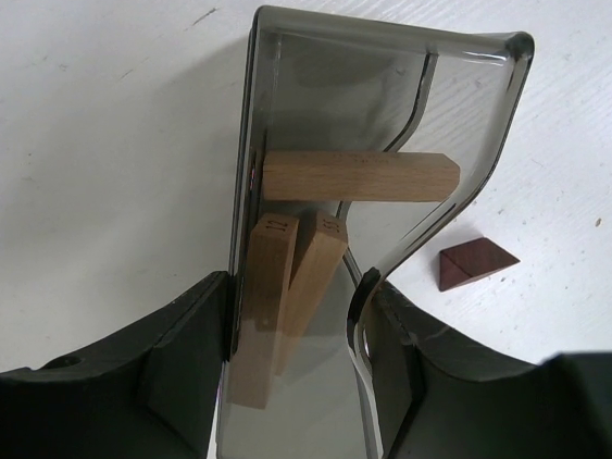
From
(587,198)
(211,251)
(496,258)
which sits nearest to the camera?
(211,251)

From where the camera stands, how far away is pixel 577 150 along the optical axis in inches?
8.99

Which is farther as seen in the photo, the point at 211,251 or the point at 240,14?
the point at 211,251

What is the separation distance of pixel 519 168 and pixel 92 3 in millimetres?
204

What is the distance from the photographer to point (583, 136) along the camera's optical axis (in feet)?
0.737

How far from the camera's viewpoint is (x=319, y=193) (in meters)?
0.136

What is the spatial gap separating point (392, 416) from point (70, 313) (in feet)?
0.500

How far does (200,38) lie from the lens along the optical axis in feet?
0.505

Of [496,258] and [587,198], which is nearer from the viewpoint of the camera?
[496,258]

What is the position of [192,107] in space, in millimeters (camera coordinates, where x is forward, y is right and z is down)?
(163, -43, -47)

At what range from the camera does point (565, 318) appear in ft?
0.962

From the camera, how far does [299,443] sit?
16.7cm

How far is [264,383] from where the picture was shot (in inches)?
5.93

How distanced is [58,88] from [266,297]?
0.103m

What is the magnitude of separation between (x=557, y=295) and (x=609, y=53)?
0.493 feet

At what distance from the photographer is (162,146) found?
0.167m

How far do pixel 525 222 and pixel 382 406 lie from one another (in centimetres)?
17.3

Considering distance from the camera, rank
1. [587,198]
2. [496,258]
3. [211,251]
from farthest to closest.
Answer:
[587,198] > [496,258] > [211,251]

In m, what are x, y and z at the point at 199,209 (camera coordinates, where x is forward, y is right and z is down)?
(0.182, -0.045, -0.009)

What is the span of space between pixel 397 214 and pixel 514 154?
7.6cm

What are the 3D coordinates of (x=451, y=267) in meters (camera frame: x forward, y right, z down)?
(0.224, 0.077, 0.020)

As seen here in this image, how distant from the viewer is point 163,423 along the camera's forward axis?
8.5 cm
